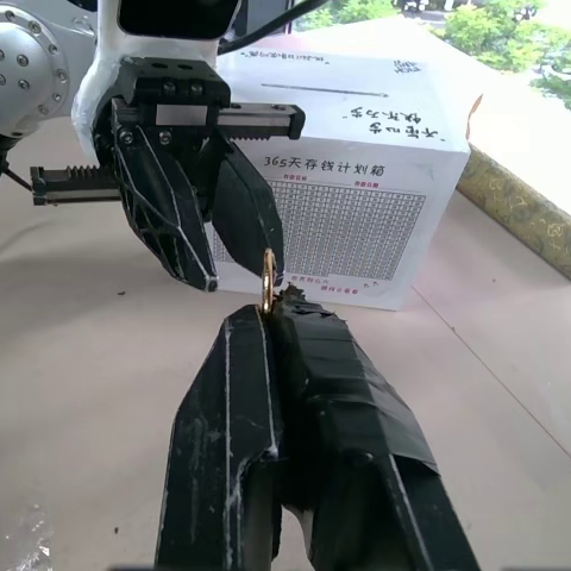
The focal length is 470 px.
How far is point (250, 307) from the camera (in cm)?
8.9
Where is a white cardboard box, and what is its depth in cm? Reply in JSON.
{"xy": [363, 187], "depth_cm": 34.6}
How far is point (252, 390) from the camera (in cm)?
6.5
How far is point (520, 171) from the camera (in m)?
0.508
